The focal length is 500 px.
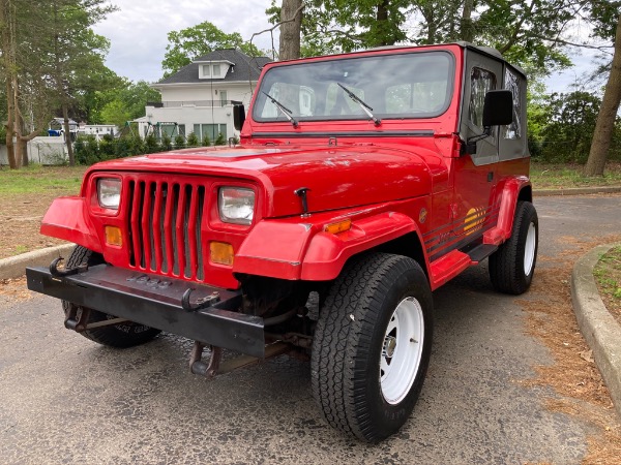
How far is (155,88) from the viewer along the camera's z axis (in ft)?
128

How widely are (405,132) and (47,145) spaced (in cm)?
3144

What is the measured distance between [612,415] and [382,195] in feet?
5.30

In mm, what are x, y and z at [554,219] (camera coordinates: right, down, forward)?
(4208, -223, 8625)

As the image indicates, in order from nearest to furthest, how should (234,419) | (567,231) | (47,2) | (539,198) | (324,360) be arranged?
(324,360) < (234,419) < (567,231) < (539,198) < (47,2)

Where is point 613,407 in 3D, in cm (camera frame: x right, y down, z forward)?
(158, 92, 261)

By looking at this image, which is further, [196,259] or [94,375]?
[94,375]

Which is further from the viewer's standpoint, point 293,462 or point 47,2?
point 47,2

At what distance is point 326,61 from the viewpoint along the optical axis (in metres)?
3.79

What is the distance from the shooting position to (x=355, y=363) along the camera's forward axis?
6.75ft

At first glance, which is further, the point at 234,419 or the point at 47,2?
the point at 47,2

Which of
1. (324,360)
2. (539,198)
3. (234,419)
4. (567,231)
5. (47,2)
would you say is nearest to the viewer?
(324,360)

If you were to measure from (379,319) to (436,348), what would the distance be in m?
1.41

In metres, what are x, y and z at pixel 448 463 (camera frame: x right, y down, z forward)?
(0.60, 1.01, 2.18)

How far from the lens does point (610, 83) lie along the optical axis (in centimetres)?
1335

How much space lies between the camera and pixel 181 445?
2309mm

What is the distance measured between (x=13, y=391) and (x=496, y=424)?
8.54 ft

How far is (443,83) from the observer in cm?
339

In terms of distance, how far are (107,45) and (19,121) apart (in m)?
38.2

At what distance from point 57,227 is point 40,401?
0.94 m

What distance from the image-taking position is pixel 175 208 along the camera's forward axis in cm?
232

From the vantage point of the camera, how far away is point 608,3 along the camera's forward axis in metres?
14.1

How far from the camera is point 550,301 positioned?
4391 mm
